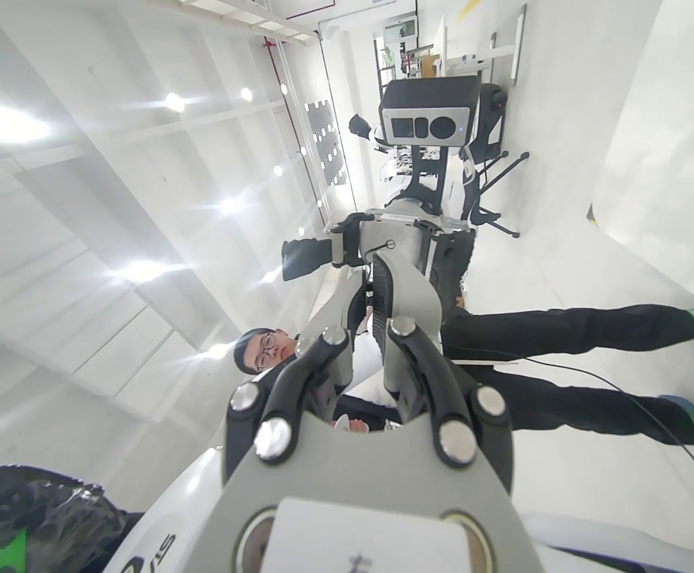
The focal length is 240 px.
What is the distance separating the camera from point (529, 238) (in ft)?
6.54

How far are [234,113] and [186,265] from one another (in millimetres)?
2664

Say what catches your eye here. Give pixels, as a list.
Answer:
- zip tie (386, 246)

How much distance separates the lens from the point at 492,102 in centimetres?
218.1

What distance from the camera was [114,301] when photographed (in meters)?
2.62

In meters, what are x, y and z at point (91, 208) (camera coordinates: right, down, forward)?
(-2.831, -0.607, 2.475)

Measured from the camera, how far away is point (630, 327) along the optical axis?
2.645 ft

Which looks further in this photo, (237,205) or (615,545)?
(237,205)

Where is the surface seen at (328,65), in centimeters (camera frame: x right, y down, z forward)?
(-87.4, -449.9, 536.8)

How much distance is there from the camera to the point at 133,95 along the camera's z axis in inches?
109.36

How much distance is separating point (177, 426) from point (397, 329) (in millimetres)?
4489

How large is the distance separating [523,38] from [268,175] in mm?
4217

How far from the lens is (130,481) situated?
2.73m

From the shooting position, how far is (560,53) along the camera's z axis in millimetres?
1445

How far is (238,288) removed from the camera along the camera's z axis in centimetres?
394.7

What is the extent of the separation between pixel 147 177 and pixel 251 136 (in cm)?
205.1

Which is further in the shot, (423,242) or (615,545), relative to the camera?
(615,545)

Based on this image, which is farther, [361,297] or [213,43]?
[213,43]
